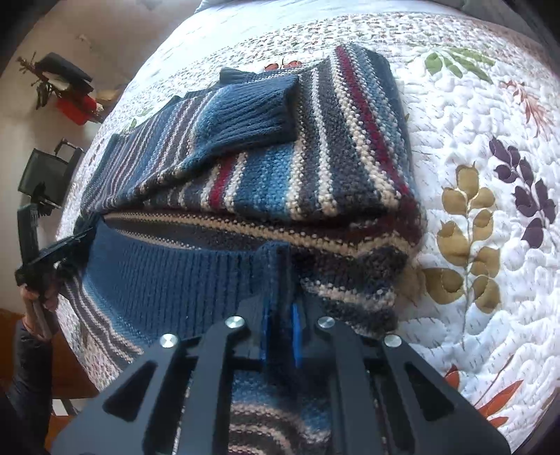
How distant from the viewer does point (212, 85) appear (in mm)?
261

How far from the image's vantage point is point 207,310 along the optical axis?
0.417 feet

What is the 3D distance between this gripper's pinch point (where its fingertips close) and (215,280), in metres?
0.04

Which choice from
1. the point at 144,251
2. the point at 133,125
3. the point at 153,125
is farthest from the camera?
the point at 133,125

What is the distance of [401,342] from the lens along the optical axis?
0.204 feet

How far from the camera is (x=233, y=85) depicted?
18.5 cm

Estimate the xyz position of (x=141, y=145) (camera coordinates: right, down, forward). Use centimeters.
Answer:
(-19.1, -11.6, 23.2)

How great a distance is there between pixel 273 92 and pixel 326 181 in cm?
9.9

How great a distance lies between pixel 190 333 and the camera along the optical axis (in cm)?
12.6

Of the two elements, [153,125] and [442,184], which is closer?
[442,184]

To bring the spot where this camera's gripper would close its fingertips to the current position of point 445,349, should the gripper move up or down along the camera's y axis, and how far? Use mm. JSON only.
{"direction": "down", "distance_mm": 30}

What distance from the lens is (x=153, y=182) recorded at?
0.17 meters

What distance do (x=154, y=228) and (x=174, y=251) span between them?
1.83 inches

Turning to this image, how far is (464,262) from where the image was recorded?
8.9cm

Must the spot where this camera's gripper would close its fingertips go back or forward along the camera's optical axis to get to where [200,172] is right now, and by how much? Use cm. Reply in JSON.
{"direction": "forward", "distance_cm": 2.9}

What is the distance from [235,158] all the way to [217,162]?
1.7 cm

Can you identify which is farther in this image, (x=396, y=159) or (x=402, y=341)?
(x=396, y=159)

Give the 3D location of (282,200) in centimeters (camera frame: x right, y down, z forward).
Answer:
(0.1, -1.6, 11.6)

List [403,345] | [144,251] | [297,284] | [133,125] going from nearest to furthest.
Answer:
[403,345] → [297,284] → [144,251] → [133,125]

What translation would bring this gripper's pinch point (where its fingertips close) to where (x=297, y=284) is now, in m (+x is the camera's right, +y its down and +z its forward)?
(0.008, -0.007, -0.016)

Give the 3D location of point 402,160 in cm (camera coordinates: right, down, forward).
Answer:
(6.2, -3.5, 9.3)

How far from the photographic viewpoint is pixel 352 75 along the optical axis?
118 mm

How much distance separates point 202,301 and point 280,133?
4.98 inches

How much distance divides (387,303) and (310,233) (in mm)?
56

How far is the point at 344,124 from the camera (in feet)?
0.36

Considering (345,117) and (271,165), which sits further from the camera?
(271,165)

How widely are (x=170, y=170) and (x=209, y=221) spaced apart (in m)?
0.06
